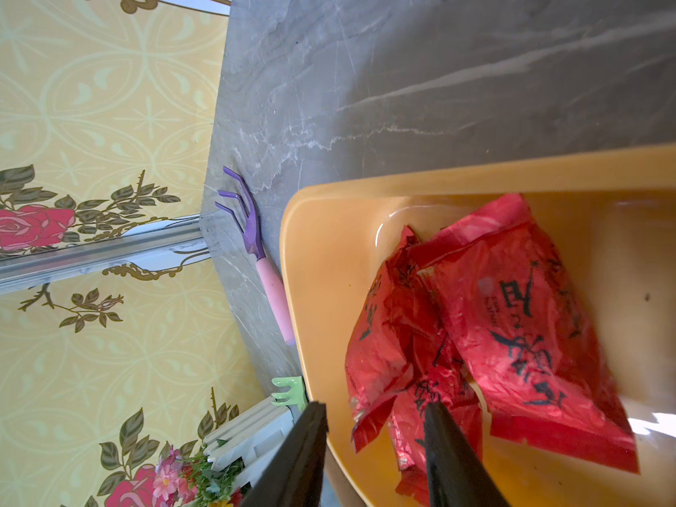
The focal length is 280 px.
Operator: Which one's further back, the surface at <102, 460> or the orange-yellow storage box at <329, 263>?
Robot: The surface at <102, 460>
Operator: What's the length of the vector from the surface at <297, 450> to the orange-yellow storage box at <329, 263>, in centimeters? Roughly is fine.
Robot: 11 cm
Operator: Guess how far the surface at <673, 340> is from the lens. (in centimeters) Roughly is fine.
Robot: 8 cm
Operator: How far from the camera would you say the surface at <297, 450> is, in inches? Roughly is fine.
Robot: 3 in
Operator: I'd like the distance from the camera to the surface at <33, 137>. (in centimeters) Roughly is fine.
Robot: 37 cm
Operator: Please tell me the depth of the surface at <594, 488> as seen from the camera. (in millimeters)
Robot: 115 mm
